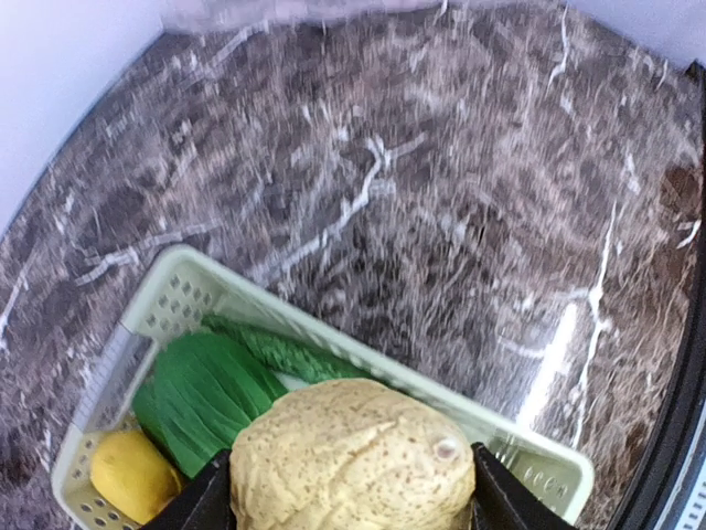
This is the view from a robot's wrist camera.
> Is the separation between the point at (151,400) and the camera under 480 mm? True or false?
true
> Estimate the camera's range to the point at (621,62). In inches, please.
13.8 in or so.
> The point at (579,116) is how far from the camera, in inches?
Approximately 12.8 in.
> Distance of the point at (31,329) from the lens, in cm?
29.9 cm, roughly.
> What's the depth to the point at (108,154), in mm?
Its depth is about 353 mm.
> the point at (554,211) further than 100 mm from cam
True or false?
true
